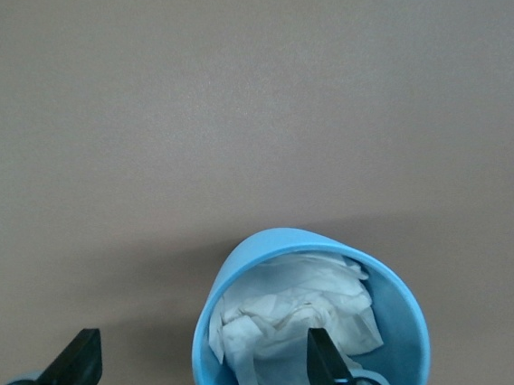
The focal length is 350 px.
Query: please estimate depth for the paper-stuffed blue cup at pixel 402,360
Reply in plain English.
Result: The paper-stuffed blue cup at pixel 402,360 is at a depth of 130 millimeters.
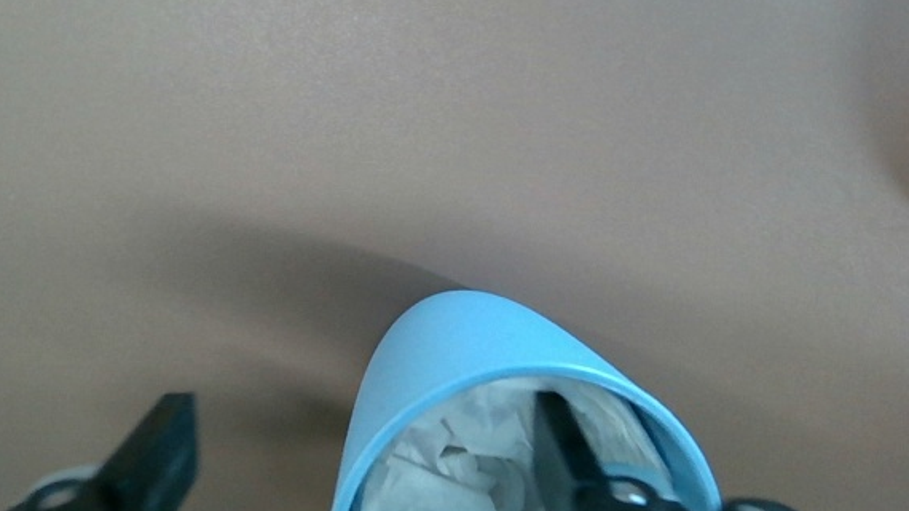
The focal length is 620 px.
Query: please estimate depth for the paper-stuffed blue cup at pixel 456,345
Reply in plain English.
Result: The paper-stuffed blue cup at pixel 456,345 is at a depth of 158 millimeters.
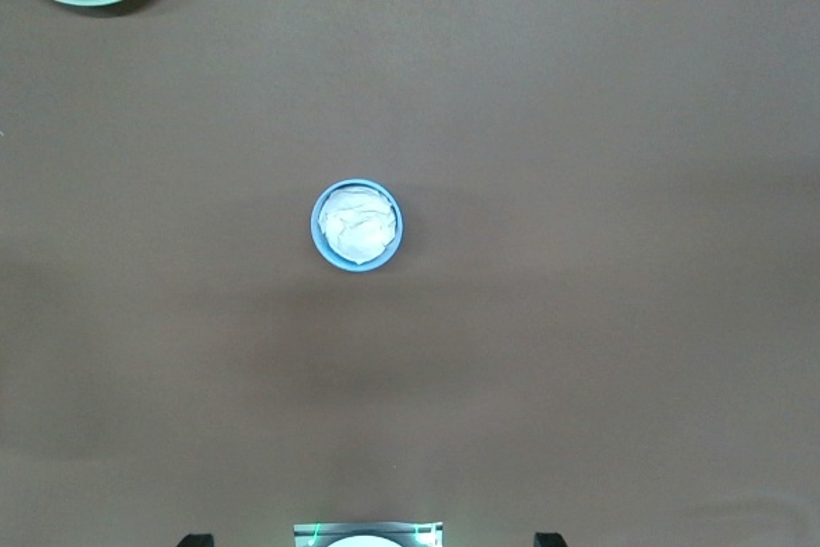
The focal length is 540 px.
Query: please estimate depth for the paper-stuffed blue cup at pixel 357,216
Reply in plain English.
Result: The paper-stuffed blue cup at pixel 357,216 is at a depth of 494 millimeters.
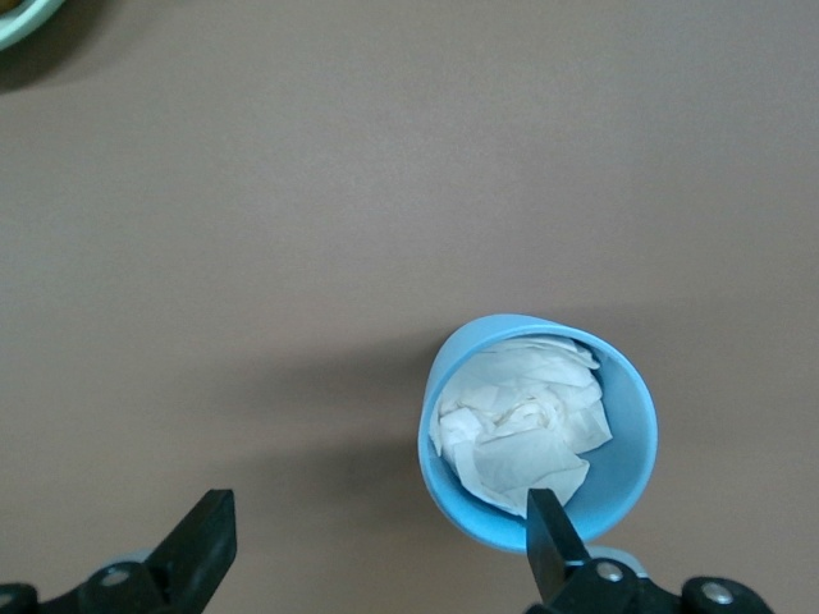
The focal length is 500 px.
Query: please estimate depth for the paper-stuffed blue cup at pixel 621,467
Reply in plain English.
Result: The paper-stuffed blue cup at pixel 621,467 is at a depth of 175 millimeters.
